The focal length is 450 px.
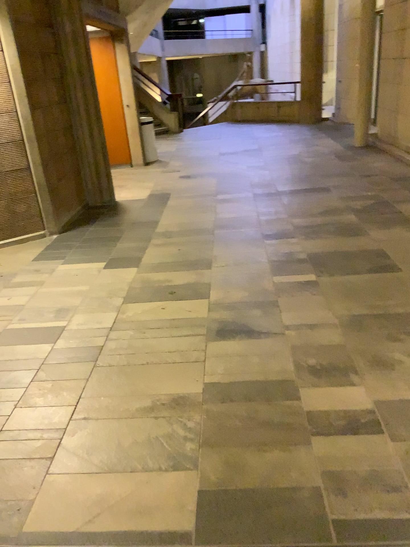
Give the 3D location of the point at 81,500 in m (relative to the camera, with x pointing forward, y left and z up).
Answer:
(1.66, 0.45, -0.85)

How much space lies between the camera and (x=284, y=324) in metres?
2.68

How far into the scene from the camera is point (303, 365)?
2.31 meters

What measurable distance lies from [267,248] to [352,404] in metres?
1.96

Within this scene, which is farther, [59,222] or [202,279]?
[59,222]

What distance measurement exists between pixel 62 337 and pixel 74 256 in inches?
55.0

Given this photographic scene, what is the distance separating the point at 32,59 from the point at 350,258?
3.38m

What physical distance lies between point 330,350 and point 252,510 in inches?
41.5

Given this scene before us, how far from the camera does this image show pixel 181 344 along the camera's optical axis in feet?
8.48

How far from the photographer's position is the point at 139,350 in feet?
8.39

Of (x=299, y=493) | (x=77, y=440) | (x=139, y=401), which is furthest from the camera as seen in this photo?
(x=139, y=401)

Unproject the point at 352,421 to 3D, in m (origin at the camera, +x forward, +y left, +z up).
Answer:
(1.92, -0.63, -0.65)

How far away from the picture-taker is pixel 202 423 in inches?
78.2

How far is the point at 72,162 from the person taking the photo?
496 cm

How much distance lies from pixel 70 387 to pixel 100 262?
1672 millimetres

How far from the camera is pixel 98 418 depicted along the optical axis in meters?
2.06

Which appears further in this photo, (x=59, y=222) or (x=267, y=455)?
(x=59, y=222)

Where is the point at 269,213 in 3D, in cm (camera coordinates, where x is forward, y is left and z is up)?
(466, -67, 55)

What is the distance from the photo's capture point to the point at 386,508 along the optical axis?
5.05ft

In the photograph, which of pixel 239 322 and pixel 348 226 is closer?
pixel 239 322

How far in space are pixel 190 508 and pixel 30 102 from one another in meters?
3.84

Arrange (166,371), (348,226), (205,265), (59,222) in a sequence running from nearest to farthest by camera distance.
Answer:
1. (166,371)
2. (205,265)
3. (348,226)
4. (59,222)

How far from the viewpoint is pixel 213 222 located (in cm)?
458
